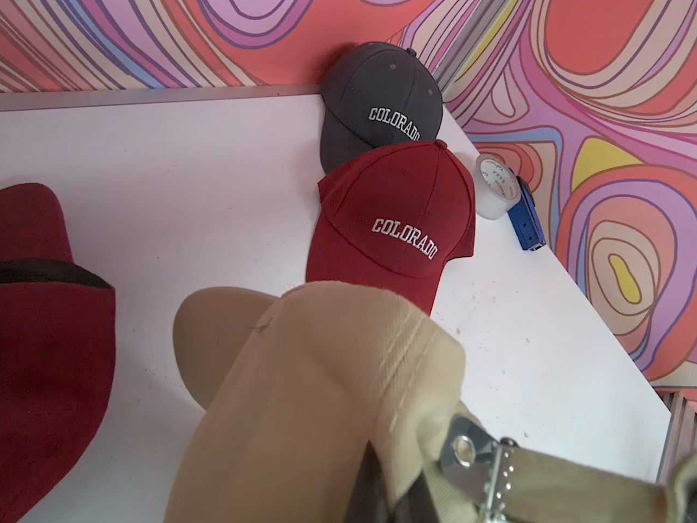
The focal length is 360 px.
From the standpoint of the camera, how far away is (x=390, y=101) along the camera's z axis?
47.9 cm

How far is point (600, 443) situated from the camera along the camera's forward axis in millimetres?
463

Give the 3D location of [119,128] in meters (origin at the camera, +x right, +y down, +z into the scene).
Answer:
(-0.227, -0.126, 0.388)

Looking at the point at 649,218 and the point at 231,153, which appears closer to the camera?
the point at 231,153

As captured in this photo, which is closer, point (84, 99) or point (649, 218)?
point (84, 99)

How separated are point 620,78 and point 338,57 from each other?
0.46 meters

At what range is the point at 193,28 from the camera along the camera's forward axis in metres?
0.42

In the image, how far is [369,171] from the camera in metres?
0.40

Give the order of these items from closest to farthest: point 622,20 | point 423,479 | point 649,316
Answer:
point 423,479 < point 622,20 < point 649,316

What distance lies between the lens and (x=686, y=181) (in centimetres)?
51.5

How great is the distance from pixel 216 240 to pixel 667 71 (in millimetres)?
670

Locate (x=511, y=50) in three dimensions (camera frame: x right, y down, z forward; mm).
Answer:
(313, -378, 658)

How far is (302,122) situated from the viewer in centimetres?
51.1

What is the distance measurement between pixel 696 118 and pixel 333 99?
537 millimetres

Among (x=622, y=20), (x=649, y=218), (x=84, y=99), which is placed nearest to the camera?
(x=84, y=99)

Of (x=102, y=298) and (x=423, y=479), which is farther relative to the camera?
(x=102, y=298)

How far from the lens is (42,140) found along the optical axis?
13.82 inches

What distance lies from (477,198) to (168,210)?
44.0 cm

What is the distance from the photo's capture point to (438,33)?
66.7 cm

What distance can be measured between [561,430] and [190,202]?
1.655ft

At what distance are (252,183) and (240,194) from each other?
2.1cm

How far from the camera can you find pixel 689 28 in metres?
0.47

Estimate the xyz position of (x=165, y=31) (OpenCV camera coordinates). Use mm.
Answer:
(-195, -233, 410)
